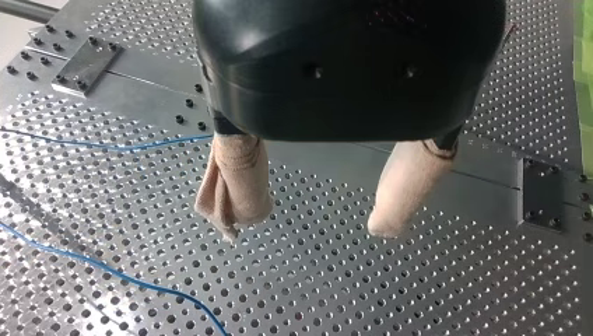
Input: How far away from the viewer does the spot at pixel column 95, row 203 sit, in mm? Just the number.
Output: 481
Input: Distance from camera to the spot at pixel column 45, row 130: does it exceed 1000 mm? Answer yes or no.
Output: No.
Input: Along the viewing direction, how far away is the spot at pixel column 327, row 156, in mm? Just the number.
Output: 546
Input: does the spot at pixel column 513, row 276 exceed 280 mm in distance from the camera
Answer yes or no.
Output: Yes.
Input: Please determine whether the spot at pixel column 501, row 289 is closer to the camera than the spot at pixel column 537, row 189. Answer yes or no.
Output: Yes.
Input: Along the viewing direction, how far away is the spot at pixel column 258, row 240, in mm? Just the number.
Output: 474
Input: Distance, the spot at pixel column 537, row 189 to the spot at pixel column 501, row 289, in mm? Just the number.
Output: 154
